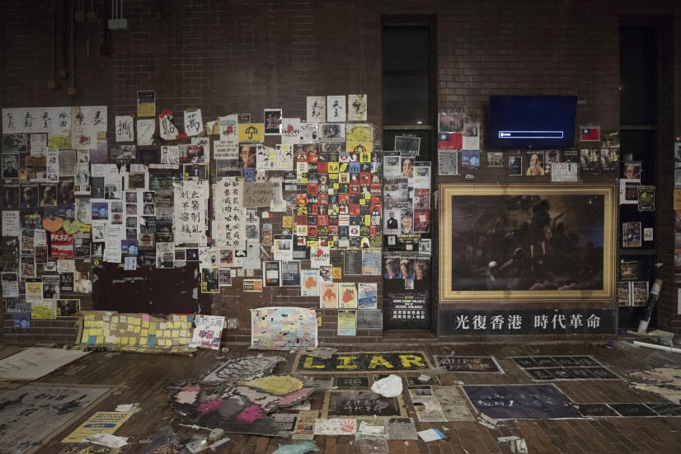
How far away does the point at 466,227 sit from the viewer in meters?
5.72

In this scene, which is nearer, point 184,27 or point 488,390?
point 488,390

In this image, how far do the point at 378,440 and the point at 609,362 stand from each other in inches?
135

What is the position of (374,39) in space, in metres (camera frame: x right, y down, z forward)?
(0.46, -2.56, 5.62)

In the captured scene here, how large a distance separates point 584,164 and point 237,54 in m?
5.10

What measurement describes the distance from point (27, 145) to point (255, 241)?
3555 millimetres

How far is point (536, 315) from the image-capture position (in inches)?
226

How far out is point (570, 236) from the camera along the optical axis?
5774 millimetres

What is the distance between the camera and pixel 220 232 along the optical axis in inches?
223

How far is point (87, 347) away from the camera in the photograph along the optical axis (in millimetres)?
5492

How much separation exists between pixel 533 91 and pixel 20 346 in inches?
316

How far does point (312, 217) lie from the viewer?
5651mm

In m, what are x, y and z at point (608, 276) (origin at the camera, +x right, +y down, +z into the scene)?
(3.79, 0.70, 5.78)

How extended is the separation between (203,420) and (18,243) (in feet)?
13.9

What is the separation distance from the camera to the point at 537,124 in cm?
551

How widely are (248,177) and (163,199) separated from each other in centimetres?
125

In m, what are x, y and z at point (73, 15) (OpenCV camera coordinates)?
(-3.74, -2.97, 5.70)

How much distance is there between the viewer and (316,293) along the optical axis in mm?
5656

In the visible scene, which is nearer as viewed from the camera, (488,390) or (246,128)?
(488,390)

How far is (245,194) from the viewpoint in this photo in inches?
222
